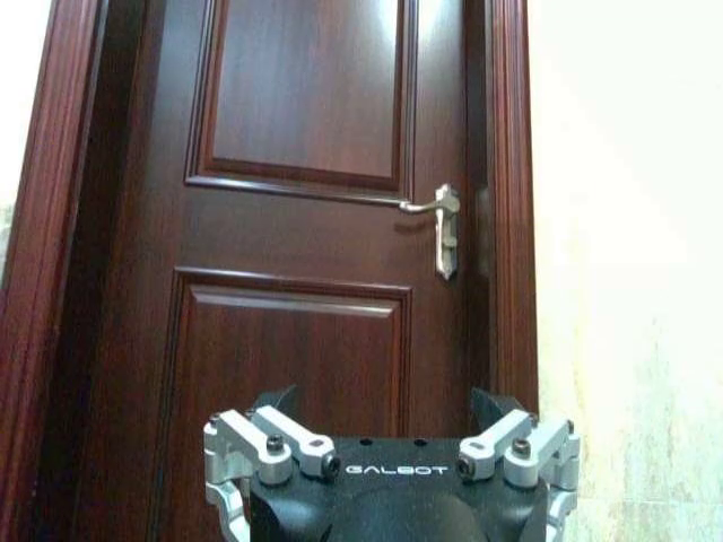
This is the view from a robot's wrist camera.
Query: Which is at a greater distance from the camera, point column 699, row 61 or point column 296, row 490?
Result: point column 699, row 61
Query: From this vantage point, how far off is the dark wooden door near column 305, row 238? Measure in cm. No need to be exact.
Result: 72
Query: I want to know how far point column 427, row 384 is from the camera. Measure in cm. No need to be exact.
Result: 71
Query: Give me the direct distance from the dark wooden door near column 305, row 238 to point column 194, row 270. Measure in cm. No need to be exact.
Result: 21
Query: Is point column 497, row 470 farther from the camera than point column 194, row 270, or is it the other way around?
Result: point column 194, row 270
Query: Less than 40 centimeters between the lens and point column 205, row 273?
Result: no
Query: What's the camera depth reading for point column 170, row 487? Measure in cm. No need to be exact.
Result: 64
